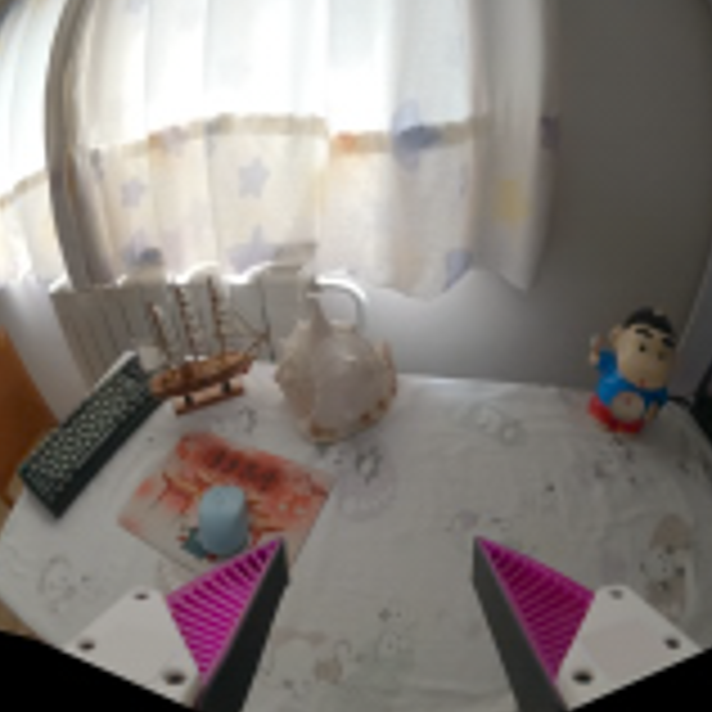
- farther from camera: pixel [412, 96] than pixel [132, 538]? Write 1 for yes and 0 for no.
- 1
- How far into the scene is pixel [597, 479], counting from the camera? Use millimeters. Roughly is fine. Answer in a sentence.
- I'd estimate 496 mm.
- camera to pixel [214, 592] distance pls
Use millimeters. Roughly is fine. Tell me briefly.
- About 102 mm from the camera.
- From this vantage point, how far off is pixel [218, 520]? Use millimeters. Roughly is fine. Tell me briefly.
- About 414 mm.
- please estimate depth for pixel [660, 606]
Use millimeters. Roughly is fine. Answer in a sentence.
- I'd say 311 mm.
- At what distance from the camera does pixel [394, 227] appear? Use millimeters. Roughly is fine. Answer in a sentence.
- I'd estimate 683 mm.
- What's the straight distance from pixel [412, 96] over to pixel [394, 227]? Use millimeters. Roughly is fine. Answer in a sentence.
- My estimate is 244 mm.
